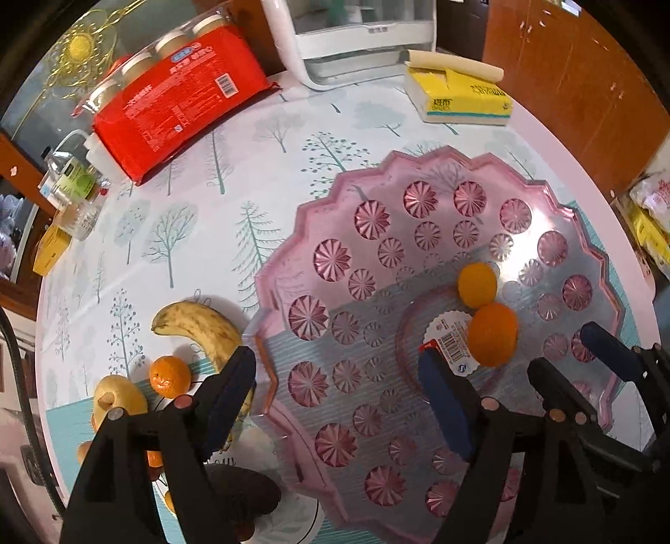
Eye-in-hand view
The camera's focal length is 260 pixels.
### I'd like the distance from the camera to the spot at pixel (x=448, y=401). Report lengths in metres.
approximately 0.079 m

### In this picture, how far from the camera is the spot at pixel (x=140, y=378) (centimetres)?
approximately 21.4 cm

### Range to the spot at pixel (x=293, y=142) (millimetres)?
approximately 292 mm

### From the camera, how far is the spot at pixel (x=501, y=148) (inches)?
approximately 9.7 in

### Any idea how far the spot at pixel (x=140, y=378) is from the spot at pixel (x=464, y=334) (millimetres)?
approximately 327 mm

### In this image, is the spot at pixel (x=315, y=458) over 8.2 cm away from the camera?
yes

